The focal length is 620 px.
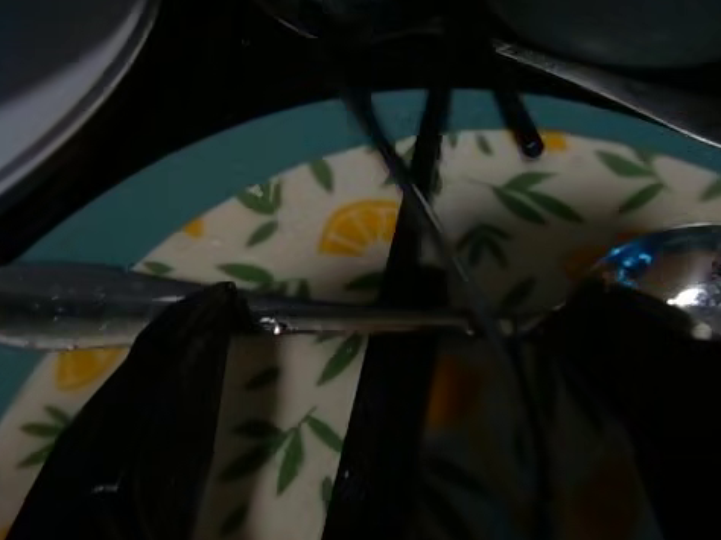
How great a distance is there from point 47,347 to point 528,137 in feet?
0.351

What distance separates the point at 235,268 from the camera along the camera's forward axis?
12.8 centimetres

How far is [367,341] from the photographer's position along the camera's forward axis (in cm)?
11.4

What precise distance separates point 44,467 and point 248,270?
0.204 ft

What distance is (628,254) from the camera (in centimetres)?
11.3

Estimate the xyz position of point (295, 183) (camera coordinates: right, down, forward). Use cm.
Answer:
(-1.4, -1.9, 13.6)

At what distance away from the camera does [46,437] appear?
11.2 centimetres

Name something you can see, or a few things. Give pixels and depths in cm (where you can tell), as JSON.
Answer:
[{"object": "black utensil handle", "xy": [403, 309]}, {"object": "silver spoon", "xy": [127, 298], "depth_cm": 11.6}]

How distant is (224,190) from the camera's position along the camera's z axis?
0.136 m

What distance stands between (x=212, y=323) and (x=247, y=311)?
0.020 meters

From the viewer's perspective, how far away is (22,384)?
4.60 inches

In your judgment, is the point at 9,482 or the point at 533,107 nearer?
the point at 9,482

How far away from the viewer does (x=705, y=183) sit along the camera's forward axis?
0.128m

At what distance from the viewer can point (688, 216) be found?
0.125 meters

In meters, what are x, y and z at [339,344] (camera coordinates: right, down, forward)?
(-0.004, 0.013, 0.115)

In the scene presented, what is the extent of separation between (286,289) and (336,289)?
1.0 cm
